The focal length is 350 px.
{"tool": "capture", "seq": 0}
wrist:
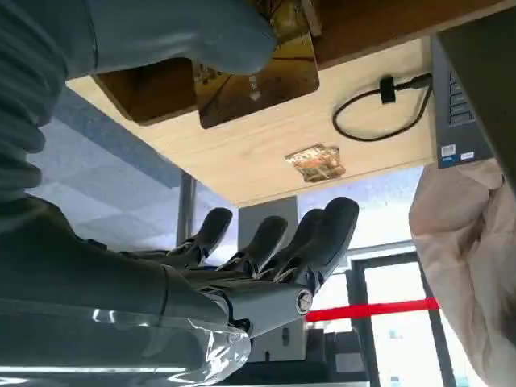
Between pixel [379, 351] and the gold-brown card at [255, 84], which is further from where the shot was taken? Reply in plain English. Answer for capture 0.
I think pixel [379, 351].
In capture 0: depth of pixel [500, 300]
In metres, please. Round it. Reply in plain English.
I'd say 0.6 m.
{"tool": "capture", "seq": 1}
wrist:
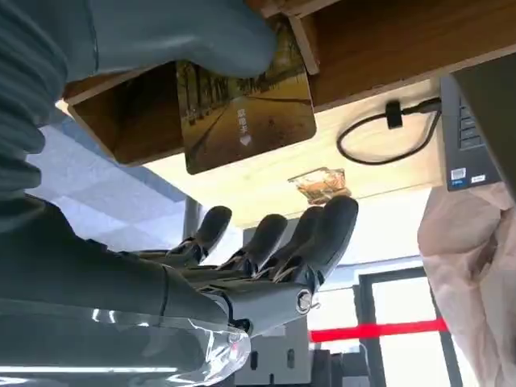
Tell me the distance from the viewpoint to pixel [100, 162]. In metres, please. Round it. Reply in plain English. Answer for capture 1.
The camera is 1.7 m from pixel [100, 162].
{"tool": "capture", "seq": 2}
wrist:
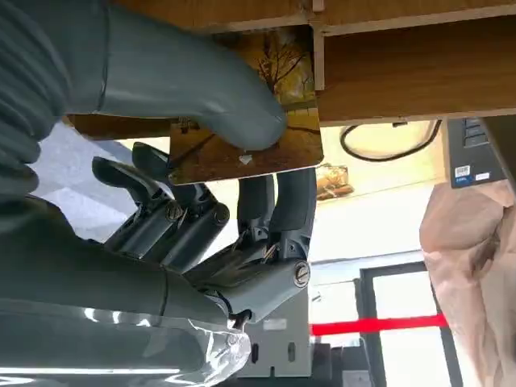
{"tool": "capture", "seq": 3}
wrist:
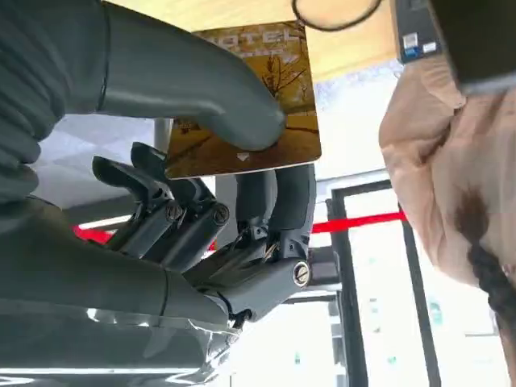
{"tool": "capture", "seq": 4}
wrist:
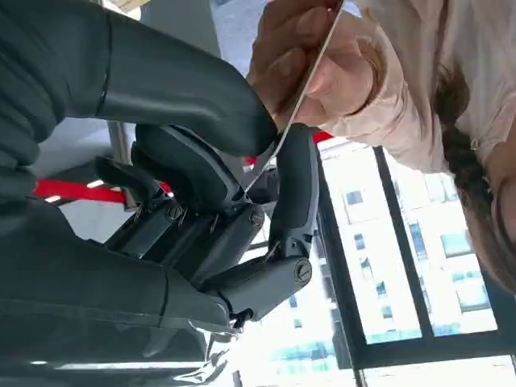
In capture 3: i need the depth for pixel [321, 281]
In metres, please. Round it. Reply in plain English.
Looks like 0.9 m.
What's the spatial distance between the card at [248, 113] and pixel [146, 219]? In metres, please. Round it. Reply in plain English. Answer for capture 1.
My estimate is 2.2 m.
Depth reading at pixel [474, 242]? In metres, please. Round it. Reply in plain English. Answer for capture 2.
Around 0.6 m.
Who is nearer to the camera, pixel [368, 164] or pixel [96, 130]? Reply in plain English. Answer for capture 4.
Going with pixel [96, 130].
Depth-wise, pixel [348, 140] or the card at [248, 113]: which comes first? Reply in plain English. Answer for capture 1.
Pretty sure it's the card at [248, 113].
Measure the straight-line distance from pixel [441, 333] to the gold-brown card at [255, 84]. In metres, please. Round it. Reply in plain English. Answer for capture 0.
My estimate is 3.3 m.
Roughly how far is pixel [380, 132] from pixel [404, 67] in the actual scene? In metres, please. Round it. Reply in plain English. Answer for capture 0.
approx 0.1 m
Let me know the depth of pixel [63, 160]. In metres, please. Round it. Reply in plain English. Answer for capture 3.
Maybe 2.4 m.
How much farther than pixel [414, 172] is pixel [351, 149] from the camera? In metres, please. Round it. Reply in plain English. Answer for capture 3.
1.9 m, approximately.
